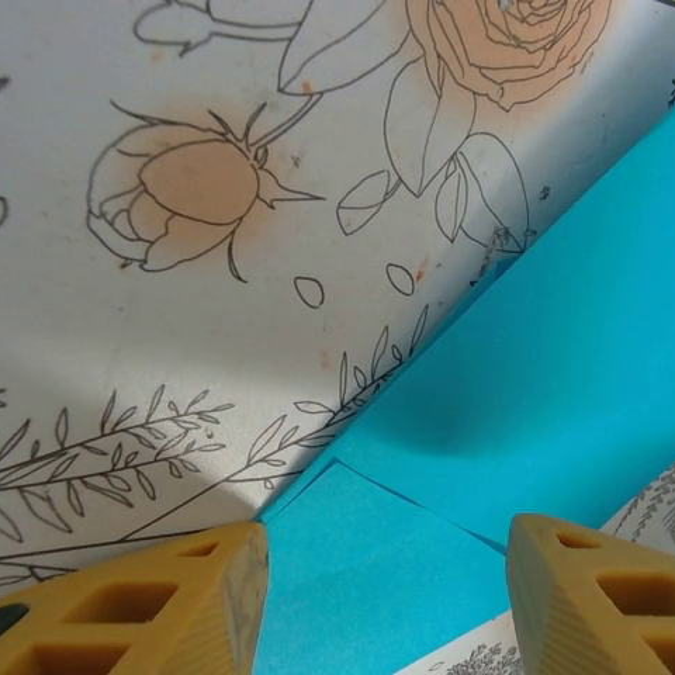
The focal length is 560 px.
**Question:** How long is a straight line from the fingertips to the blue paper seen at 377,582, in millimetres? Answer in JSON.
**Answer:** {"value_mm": 23}

